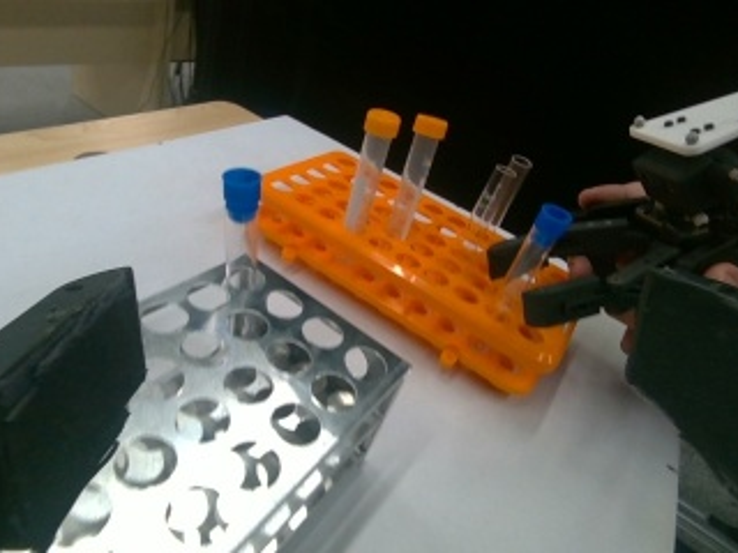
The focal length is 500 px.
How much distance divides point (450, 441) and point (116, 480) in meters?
0.197

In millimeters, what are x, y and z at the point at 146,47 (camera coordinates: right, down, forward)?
(-759, -782, 1645)

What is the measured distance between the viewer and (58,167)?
391 millimetres

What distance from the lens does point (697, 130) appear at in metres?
0.283

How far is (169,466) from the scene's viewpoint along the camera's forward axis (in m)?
0.152

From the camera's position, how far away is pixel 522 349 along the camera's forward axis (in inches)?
11.93

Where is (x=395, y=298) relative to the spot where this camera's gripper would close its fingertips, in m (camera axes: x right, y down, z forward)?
(0.016, 0.013, 0.236)

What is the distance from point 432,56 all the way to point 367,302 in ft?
3.122

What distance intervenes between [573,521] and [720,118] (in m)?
0.230

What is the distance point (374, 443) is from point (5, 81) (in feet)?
7.744

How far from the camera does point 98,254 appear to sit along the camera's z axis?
32.4 cm

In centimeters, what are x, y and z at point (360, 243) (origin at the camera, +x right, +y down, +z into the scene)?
(-0.6, -2.3, 34.0)

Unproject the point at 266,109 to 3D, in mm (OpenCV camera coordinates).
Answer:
(-310, -503, 1487)

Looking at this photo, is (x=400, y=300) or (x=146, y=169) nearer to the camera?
(x=400, y=300)

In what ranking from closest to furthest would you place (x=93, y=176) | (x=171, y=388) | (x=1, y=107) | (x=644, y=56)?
(x=171, y=388)
(x=93, y=176)
(x=644, y=56)
(x=1, y=107)

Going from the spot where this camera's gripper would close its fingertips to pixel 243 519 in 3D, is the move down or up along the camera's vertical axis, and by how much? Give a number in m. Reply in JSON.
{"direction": "down", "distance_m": 0.071}

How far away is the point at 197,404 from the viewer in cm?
17.2

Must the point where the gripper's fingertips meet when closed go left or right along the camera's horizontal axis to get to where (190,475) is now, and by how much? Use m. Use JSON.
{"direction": "left", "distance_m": 0.057}

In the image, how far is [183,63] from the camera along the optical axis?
1744mm

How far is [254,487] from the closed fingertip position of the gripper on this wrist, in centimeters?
9.0

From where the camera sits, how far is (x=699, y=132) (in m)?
0.282

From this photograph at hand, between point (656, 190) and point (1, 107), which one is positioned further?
point (1, 107)

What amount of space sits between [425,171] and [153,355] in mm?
221

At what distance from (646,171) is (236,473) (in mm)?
279

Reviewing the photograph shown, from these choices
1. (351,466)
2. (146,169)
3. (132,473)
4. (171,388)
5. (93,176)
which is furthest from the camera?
(146,169)

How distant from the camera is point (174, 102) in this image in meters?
1.796

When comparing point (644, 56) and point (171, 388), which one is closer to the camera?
point (171, 388)
